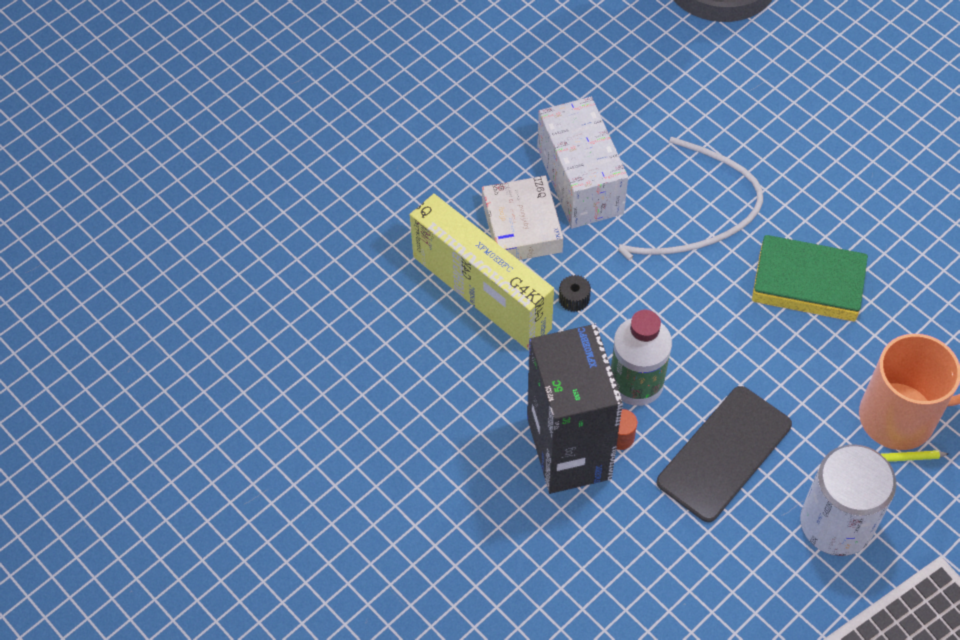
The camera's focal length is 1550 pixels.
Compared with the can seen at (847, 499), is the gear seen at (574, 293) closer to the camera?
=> no
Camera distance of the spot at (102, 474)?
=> 5.3 ft
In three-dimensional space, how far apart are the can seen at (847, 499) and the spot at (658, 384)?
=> 0.8 ft
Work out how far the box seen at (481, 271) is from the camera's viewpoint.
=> 5.3 ft
